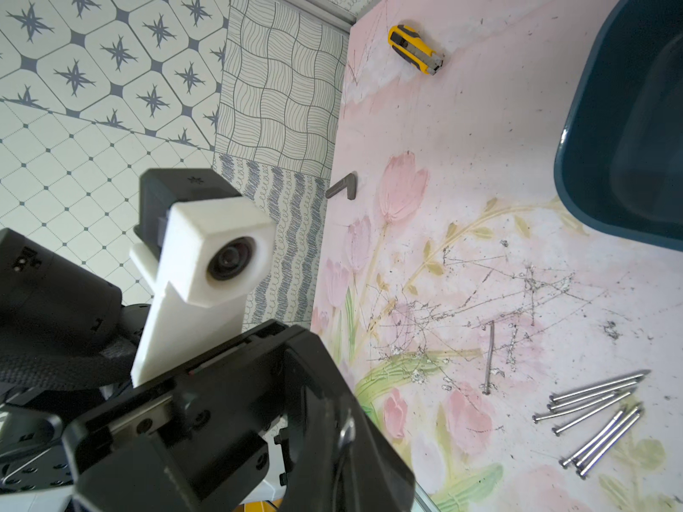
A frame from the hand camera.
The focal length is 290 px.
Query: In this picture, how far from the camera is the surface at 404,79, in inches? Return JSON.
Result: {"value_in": 18.5}
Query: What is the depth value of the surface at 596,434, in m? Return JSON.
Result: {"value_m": 0.243}
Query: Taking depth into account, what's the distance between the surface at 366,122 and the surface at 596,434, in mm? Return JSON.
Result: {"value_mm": 516}
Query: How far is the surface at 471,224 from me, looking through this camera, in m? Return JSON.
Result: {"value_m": 0.350}
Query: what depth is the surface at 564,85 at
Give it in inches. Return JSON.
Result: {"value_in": 10.8}
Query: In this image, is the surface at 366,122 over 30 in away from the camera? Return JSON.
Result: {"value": false}
